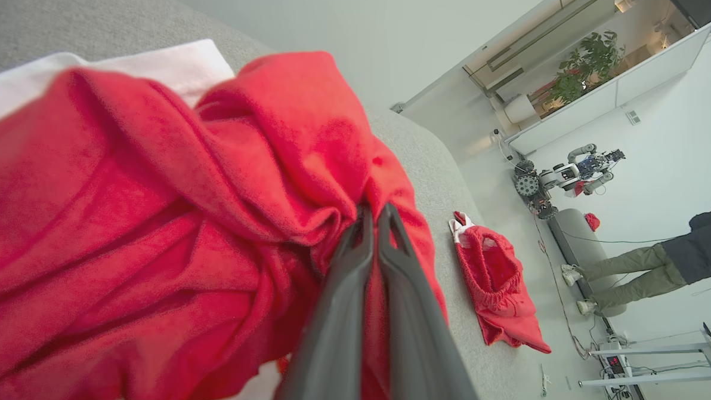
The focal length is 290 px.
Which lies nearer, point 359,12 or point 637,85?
point 359,12

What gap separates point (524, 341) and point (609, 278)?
3139 mm

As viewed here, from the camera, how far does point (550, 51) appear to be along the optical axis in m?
3.589

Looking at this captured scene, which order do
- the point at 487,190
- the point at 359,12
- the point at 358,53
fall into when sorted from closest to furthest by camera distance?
the point at 359,12, the point at 358,53, the point at 487,190

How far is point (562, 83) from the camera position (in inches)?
153.21

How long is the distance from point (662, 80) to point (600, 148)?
0.913 meters

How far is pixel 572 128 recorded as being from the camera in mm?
3336

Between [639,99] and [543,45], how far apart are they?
50.06 inches

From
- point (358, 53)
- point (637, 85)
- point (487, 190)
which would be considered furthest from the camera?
point (637, 85)

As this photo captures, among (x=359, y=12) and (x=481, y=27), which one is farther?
(x=481, y=27)

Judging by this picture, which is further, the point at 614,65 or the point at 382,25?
the point at 614,65

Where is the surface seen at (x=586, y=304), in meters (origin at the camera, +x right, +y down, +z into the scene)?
(2.181, 0.993, 2.608)

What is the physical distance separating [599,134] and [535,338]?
394.7 centimetres

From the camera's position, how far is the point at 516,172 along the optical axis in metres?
3.090

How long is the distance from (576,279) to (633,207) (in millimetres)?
1013

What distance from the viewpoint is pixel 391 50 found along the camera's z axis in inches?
25.50

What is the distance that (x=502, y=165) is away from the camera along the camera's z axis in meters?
3.179

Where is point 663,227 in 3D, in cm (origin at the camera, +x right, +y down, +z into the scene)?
(302.0, 27.3, 261.5)

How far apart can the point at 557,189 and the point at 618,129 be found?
3.264 feet

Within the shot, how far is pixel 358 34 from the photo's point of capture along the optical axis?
591mm

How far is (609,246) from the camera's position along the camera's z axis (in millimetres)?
2857

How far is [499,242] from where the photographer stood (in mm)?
337

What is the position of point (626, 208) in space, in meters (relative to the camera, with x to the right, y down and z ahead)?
(2.820, 0.091, 2.839)
